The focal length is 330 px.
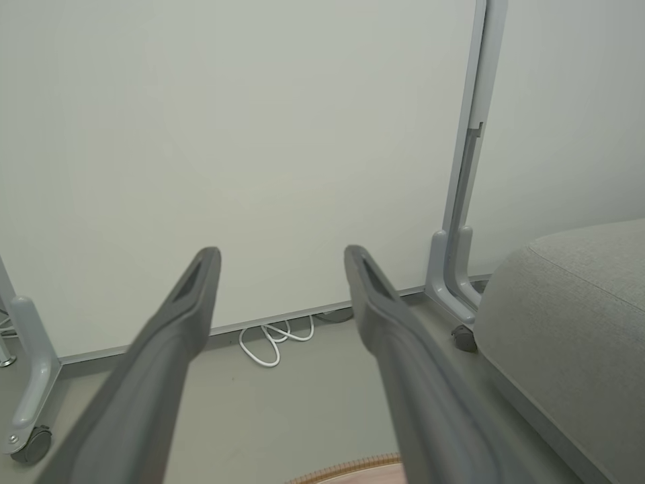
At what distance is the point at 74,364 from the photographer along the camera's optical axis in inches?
29.54

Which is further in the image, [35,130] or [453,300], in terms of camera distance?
[453,300]

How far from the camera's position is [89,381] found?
71.2 centimetres

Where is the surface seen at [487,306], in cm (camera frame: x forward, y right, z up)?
(64.8, 31.0, -12.2)

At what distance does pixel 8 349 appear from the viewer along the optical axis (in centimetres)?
79.2

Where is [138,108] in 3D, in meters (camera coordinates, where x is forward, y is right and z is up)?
(0.534, -0.319, 0.233)

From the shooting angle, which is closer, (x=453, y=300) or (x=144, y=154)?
(x=144, y=154)

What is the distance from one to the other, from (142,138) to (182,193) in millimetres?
122

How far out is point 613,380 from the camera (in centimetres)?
43.6

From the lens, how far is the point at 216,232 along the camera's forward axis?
67.5 cm

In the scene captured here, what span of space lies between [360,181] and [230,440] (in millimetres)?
586

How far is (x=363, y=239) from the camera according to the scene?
2.652ft

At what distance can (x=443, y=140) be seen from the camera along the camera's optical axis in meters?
0.77

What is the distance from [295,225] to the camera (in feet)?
2.40

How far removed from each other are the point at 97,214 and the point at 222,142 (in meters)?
0.28

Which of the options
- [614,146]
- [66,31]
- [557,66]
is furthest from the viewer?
[614,146]

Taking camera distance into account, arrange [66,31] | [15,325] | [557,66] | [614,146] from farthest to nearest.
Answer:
[614,146], [557,66], [15,325], [66,31]

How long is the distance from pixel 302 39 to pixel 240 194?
31.1cm

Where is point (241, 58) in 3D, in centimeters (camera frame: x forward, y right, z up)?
(56.0, -14.2, 32.6)

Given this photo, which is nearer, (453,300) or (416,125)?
(416,125)

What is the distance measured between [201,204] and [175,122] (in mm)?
162

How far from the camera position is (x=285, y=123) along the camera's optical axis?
0.63 metres

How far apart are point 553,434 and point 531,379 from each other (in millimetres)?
87
